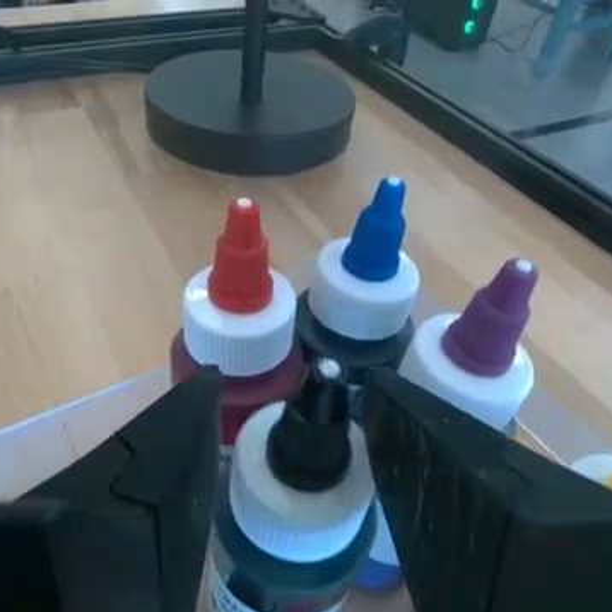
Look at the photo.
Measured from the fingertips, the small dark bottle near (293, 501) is 0.8in away.
